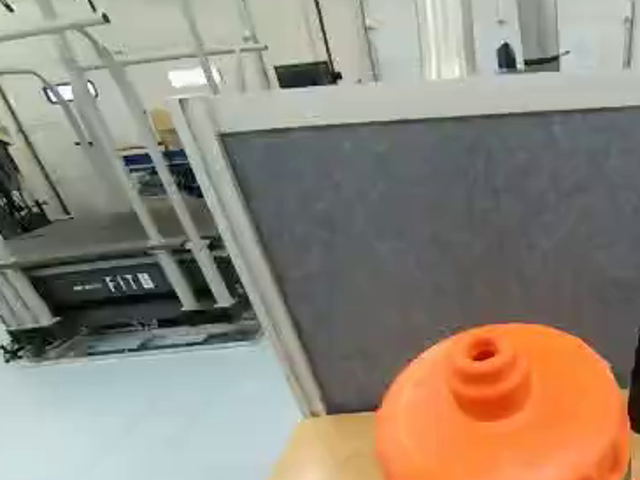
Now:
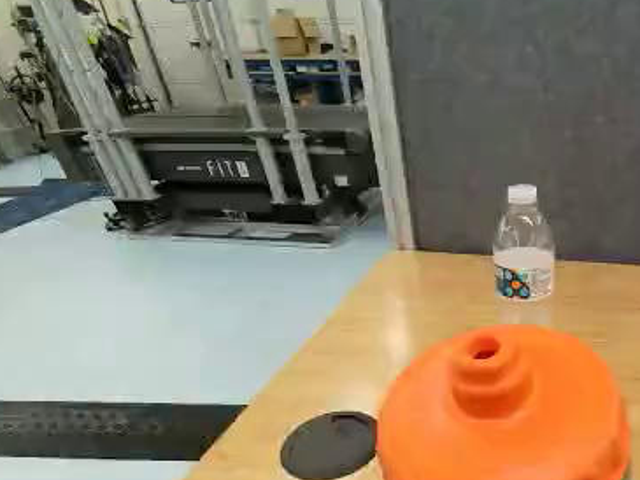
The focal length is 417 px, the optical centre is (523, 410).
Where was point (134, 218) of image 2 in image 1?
[33, 343]
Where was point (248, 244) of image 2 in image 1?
[164, 353]
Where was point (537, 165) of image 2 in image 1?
[431, 329]
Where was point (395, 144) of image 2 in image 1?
[288, 335]
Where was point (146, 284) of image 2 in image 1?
[55, 419]
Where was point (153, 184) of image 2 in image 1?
[50, 309]
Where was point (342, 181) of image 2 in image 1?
hidden
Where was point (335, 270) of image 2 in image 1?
[260, 370]
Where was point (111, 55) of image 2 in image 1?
out of view
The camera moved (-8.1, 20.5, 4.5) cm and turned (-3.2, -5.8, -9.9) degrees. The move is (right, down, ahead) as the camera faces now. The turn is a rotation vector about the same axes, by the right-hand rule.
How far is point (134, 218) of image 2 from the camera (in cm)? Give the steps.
Match in image 1: (33, 343)
Lens distortion: too large to triangulate
Depth ≈ 254.7 cm
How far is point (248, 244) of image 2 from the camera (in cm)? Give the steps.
Match in image 1: (164, 353)
Lens distortion: small
Corrected for the turn = (164, 353) rotated by (3.2, 5.8, 9.9) degrees = (243, 281)
Parallax in y = 281 - 244 = 37 px
Pixels from centre = 281 - 410 = -129 px
Depth = (focal length × move down - pixels from centre × move ahead) / parallax = (417 × 20.5 - (-129) × 4.5) / 37 = (8548.5 - (-580.5)) / 37 = 9129 / 37 = 246.7 cm
